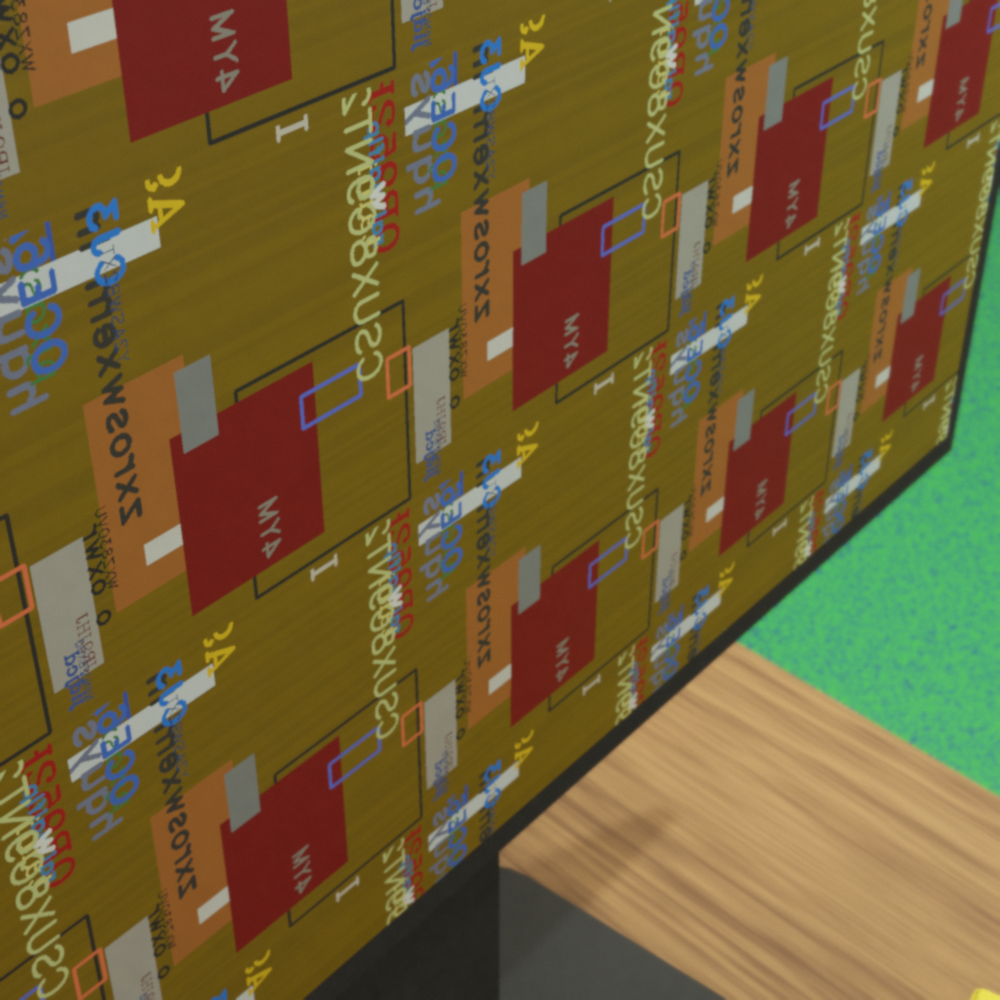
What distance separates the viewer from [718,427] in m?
0.508

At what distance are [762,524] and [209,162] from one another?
294 mm

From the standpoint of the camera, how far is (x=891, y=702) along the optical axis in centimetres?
173.9

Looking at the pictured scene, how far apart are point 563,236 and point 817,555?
9.39 inches

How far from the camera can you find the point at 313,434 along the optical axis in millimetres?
360

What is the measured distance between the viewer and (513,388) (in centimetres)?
41.4

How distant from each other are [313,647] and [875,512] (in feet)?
1.013

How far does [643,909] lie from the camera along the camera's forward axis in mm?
665

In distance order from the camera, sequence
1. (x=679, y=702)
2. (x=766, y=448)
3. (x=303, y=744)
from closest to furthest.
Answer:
(x=303, y=744) < (x=766, y=448) < (x=679, y=702)

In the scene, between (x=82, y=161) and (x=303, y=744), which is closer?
(x=82, y=161)

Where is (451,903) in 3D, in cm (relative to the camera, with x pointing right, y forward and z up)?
(-1.4, 50.9, -12.0)

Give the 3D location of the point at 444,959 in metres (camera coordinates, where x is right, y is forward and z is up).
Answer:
(-0.017, 0.519, -0.140)

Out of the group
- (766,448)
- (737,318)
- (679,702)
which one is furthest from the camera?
(679,702)

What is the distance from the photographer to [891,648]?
1809 millimetres

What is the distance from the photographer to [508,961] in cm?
63.1

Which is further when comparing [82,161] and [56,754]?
[56,754]

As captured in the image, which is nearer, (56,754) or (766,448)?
(56,754)

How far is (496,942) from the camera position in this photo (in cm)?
54.3

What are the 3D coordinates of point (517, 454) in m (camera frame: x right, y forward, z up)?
(0.004, 0.426, 0.011)

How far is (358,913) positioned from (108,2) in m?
0.257

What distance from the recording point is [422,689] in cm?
43.2

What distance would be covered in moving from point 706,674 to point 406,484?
0.411 metres

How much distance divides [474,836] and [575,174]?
0.192 meters
